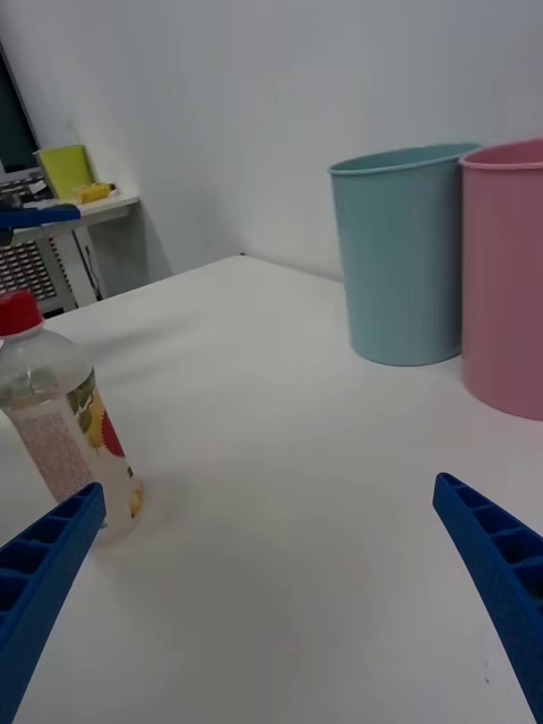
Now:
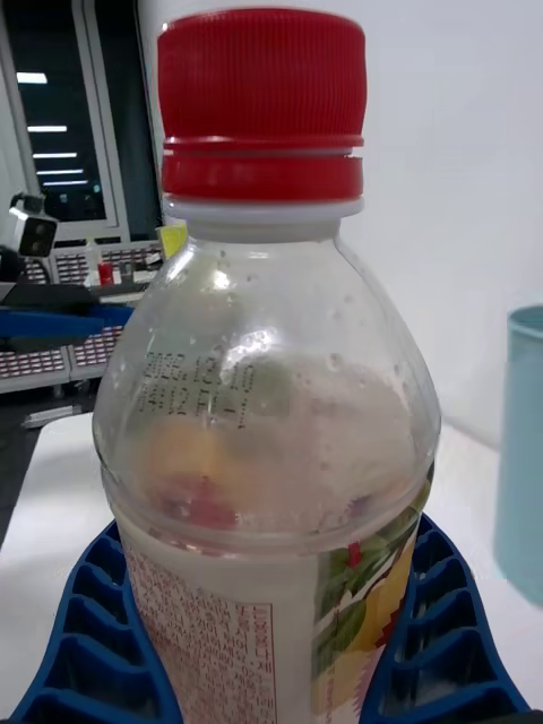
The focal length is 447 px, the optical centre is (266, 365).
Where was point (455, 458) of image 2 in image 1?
[329, 297]
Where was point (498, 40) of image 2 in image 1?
out of view
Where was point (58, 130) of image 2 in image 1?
out of view
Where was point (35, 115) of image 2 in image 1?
out of view
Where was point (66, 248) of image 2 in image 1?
out of view
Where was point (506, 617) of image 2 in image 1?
[354, 371]
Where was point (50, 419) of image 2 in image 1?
out of view
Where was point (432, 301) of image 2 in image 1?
[299, 177]
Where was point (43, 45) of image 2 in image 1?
out of view
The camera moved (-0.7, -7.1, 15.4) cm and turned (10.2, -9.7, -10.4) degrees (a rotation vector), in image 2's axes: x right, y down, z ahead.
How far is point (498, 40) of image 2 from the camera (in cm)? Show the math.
Match in image 1: out of view, so can't triangulate
Estimated depth ≈ 49.1 cm
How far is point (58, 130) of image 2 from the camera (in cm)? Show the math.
Match in image 1: out of view, so can't triangulate
Estimated depth ≈ 317.7 cm
